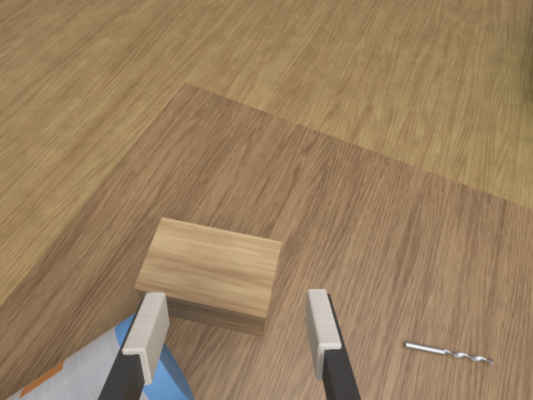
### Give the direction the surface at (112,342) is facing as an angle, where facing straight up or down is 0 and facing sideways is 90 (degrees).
35

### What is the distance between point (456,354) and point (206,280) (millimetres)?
195

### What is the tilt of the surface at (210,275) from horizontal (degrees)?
0

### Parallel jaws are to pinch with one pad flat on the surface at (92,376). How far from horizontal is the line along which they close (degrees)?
77

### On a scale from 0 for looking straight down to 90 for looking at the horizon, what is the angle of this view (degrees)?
30

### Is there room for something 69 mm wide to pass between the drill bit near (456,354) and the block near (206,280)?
Yes.

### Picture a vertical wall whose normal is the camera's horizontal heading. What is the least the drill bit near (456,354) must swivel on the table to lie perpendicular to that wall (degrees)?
83

